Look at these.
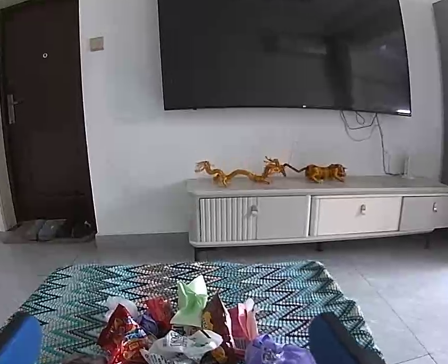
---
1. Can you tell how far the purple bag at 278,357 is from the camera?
By my estimate, the purple bag at 278,357 is 0.334m from the camera.
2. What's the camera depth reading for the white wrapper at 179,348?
The white wrapper at 179,348 sits 0.337m from the camera.
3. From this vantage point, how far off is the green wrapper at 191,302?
Relative to the camera, the green wrapper at 191,302 sits at a depth of 0.427m.
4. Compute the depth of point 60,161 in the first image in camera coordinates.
The depth of point 60,161 in the first image is 2.334m.
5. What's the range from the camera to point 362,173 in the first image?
The depth of point 362,173 in the first image is 1.967m.
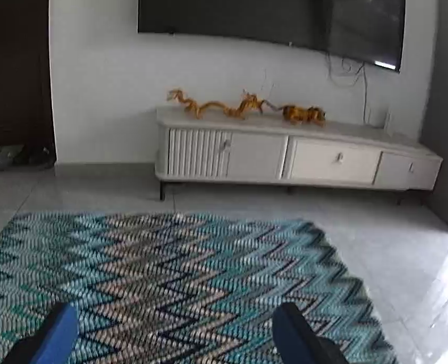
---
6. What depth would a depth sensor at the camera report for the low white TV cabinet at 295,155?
The depth of the low white TV cabinet at 295,155 is 1.630m.
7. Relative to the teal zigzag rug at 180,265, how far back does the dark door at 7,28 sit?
Along the optical axis, the dark door at 7,28 is offset behind the teal zigzag rug at 180,265 by 1.319m.
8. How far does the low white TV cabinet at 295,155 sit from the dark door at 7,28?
The actual distance between the dark door at 7,28 and the low white TV cabinet at 295,155 is close to 2.147m.
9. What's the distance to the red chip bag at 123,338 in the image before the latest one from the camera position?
Looking through the camera, the red chip bag at 123,338 in the image before the latest one is about 0.352m away.
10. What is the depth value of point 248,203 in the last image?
Point 248,203 in the last image sits 1.668m from the camera.
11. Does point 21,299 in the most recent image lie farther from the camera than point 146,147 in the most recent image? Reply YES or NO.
NO
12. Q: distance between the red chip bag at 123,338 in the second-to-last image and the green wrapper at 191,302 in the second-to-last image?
Going straight from the red chip bag at 123,338 in the second-to-last image to the green wrapper at 191,302 in the second-to-last image covers 0.111m.
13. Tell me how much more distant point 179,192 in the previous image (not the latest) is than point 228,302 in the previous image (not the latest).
Point 179,192 in the previous image (not the latest) is more remote from the camera than point 228,302 in the previous image (not the latest) by 1.351m.
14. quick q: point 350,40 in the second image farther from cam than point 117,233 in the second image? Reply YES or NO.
YES
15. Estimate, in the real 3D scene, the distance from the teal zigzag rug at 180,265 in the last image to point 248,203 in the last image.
Point 248,203 in the last image lies at a distance from the teal zigzag rug at 180,265 in the last image of about 1.231m.
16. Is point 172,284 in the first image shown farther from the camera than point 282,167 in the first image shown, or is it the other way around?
Comparing how far point 172,284 in the first image shown and point 282,167 in the first image shown are from the camera, the farther is point 282,167 in the first image shown.
